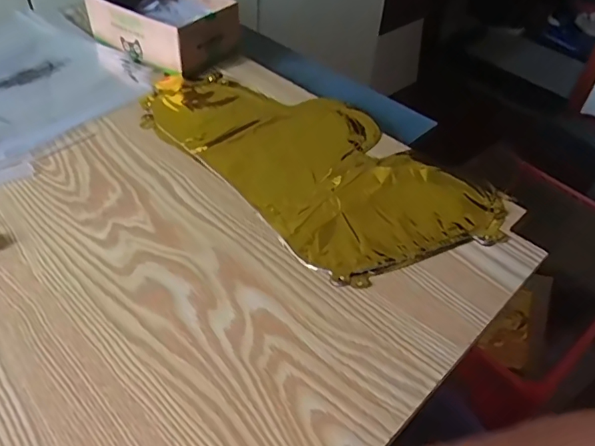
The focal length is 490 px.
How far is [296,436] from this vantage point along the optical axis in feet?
1.095

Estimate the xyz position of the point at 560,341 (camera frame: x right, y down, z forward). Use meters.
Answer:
(0.481, 0.216, 0.881)

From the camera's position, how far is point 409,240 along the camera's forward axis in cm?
46.4

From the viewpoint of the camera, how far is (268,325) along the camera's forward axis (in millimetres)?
399

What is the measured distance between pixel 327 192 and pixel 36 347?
29.4cm

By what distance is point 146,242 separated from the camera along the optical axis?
0.457 meters

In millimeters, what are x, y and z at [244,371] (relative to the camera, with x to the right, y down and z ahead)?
(-40, 112, 368)

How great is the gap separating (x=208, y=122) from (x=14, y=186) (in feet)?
0.730

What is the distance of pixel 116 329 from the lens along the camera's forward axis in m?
0.390

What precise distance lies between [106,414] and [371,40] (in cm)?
140.3

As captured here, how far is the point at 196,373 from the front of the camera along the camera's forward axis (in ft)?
1.196

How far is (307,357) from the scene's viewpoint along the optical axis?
0.378 metres

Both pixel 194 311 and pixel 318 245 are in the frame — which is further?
pixel 318 245

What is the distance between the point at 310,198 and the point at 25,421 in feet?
1.005

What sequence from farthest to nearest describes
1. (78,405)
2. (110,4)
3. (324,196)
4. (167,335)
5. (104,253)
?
1. (110,4)
2. (324,196)
3. (104,253)
4. (167,335)
5. (78,405)

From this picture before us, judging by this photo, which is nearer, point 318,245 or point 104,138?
point 318,245

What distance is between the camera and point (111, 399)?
34.9 cm

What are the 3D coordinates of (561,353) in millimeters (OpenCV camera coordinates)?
(484, 239, 886)

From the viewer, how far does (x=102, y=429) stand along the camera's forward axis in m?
0.334

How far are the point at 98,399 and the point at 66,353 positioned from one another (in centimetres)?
5.0

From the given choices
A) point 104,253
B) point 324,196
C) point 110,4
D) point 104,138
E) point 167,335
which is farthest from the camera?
point 110,4

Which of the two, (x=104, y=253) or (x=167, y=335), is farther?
(x=104, y=253)

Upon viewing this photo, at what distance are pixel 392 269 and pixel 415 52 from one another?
2069mm
